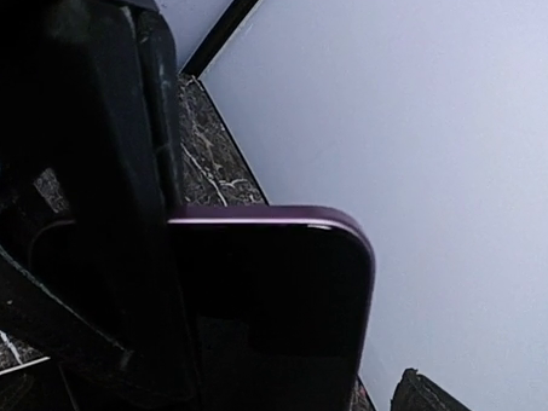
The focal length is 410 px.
Of the spot at (88, 330) and the spot at (478, 256), which one is farther from the camera?
=> the spot at (478, 256)
Camera-to-spot at (334, 342) range?
=> approx. 8.3 cm
Is the spot at (375, 167) more remote from the camera than the spot at (547, 129)?
=> yep
Estimate the extra distance from the camera to the spot at (422, 203) compared with the spot at (50, 377).
=> approx. 27.9 cm
How far is the spot at (88, 330) to the spot at (547, 129)?
=> approx. 59.4 cm
What distance is there between the spot at (422, 203) and the spot at (50, 377)?
=> approx. 53.6 cm
